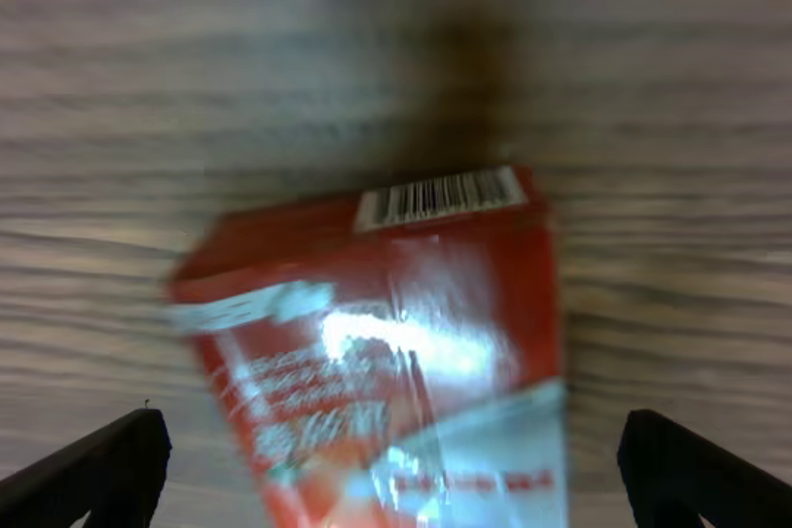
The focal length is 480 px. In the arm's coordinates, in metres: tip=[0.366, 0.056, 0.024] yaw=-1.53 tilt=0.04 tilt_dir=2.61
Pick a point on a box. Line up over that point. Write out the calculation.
Box: at (364, 310)
Going straight down, the gripper lands at: (386, 429)
Gap right in the image ≈ -0.004 m
Gap up in the image ≈ 0.027 m
Image right, in the arm's axes = (cos(yaw), sin(yaw)) = (cos(-1.53), sin(-1.53)) = (0.041, -0.999)
Image up, in the arm's axes = (-sin(yaw), cos(yaw)) = (0.999, 0.041)
Move = gap right × image right + gap up × image up = -0.004 × (0.041, -0.999) + 0.027 × (0.999, 0.041) = (0.027, 0.005) m
Target = tip + move = (0.366, 0.056) + (0.027, 0.005) = (0.393, 0.061) m
Distance to move = √(0.027² + 0.005²) = 0.027 m
Lined up already (within 0.02 m)? 0.027 ≥ 0.02, so no
